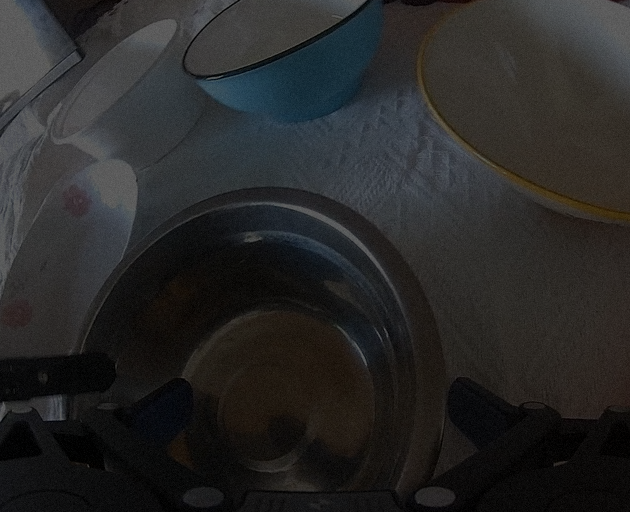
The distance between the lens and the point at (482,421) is 9.1 cm.
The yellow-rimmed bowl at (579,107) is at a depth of 17.5 cm.
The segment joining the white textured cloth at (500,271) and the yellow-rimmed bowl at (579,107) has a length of 11.8 cm.
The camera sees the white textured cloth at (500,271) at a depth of 15.8 cm.
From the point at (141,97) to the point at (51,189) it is 17.8 cm.
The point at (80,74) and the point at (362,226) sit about 46.4 cm from each other.
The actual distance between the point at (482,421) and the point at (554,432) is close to 2.5 cm.
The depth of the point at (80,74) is 38.7 cm.
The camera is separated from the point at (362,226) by 12.0 cm.
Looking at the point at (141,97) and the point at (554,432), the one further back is the point at (141,97).
